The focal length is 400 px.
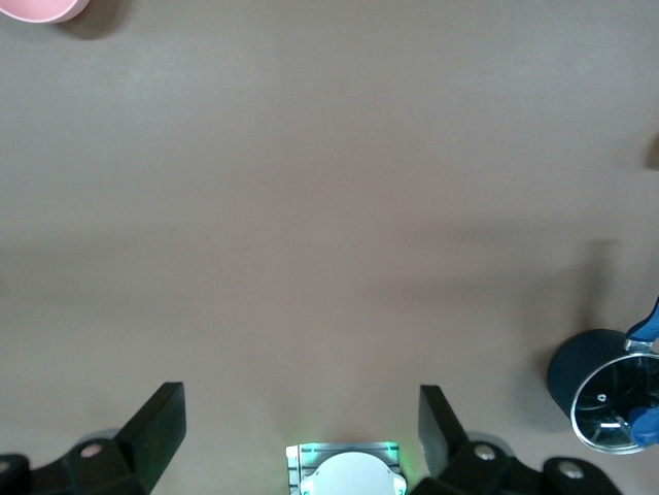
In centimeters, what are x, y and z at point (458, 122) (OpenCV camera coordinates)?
(17.0, -17.1, 53.4)

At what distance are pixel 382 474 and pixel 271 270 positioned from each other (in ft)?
1.308

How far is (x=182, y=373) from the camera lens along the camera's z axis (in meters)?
0.646

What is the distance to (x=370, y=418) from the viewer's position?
2.207ft

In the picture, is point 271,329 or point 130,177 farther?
point 271,329

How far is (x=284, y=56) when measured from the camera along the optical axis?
0.510 m

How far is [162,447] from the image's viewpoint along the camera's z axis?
0.130 m

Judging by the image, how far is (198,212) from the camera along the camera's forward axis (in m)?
0.569

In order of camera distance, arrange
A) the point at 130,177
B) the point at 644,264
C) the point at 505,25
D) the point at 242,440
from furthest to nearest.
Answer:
the point at 242,440 → the point at 644,264 → the point at 130,177 → the point at 505,25

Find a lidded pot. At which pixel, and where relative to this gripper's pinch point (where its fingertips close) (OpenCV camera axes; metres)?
(607, 390), offset (0.424, 0.152, 0.429)

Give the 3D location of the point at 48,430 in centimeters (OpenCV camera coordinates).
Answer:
(-48.7, 31.2, 67.9)

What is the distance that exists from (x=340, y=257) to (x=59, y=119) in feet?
1.402

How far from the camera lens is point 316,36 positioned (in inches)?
19.83

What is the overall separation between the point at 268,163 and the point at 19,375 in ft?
1.784

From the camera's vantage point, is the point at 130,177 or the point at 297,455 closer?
the point at 130,177

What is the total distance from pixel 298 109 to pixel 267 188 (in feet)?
0.373

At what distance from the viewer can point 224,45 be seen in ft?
1.662

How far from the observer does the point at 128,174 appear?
55.3cm
